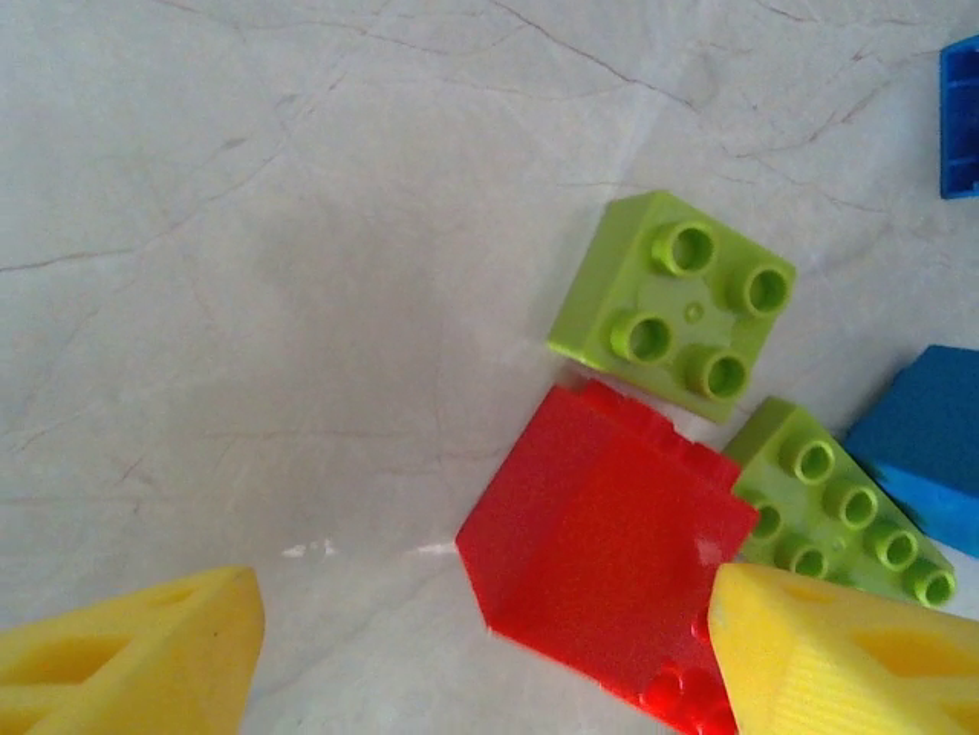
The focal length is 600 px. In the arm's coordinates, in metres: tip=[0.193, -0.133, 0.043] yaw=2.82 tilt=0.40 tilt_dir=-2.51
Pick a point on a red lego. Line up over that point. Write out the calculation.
Red lego: at (597, 539)
Where the gripper would land: (470, 565)
Error right in the picture ≈ 0.019 m
Error up in the picture ≈ 0.006 m
Picture right, in the arm's axes = (cos(yaw), sin(yaw)) = (cos(2.82), sin(2.82)) = (-0.949, 0.316)
Picture up, in the arm's axes = (-sin(yaw), cos(yaw)) = (-0.316, -0.949)
Move = error right × picture right + error up × picture up = 0.019 × (-0.949, 0.316) + 0.006 × (-0.316, -0.949) = (-0.020, 0.000) m
New position = tip + move = (0.193, -0.133) + (-0.020, 0.000) = (0.173, -0.133) m
Distance to move = √((-0.020)² + 0.000²) = 0.02000 m
Lined up to begin with (within 0.02 m)? 0.02000 ≥ 0.02, so no
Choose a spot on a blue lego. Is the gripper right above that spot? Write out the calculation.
Blue lego: at (915, 443)
Where the gripper would land: (470, 565)
Error right in the picture ≈ 0.092 m
Error up in the picture ≈ 0.016 m
Picture right, in the arm's axes = (cos(yaw), sin(yaw)) = (cos(2.82), sin(2.82)) = (-0.949, 0.316)
Picture up, in the arm's axes = (-sin(yaw), cos(yaw)) = (-0.316, -0.949)
Move = error right × picture right + error up × picture up = 0.092 × (-0.949, 0.316) + 0.016 × (-0.316, -0.949) = (-0.092, 0.014) m
New position = tip + move = (0.193, -0.133) + (-0.092, 0.014) = (0.101, -0.119) m
Distance to move = √((-0.092)² + 0.014²) = 0.093 m
Lined up (within 0.02 m)? 0.093 ≥ 0.02, so no
